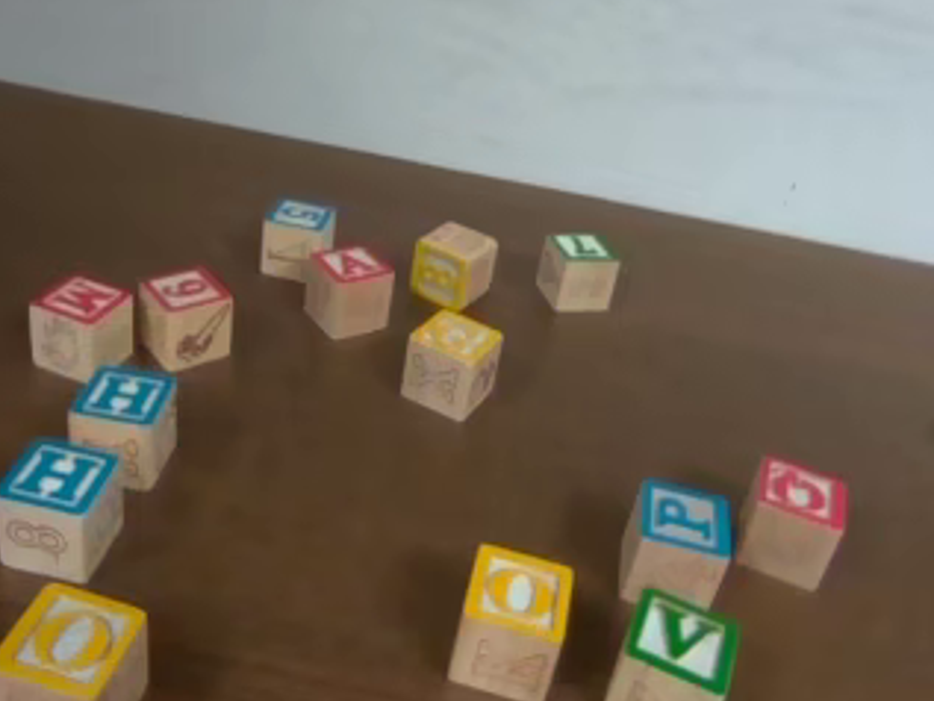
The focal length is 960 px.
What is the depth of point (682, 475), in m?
0.395
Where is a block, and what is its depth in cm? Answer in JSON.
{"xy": [514, 625], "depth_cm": 27.7}
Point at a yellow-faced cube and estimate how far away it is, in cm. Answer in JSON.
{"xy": [455, 349], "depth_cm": 39.7}
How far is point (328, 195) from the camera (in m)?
0.578
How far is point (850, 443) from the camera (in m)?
0.431
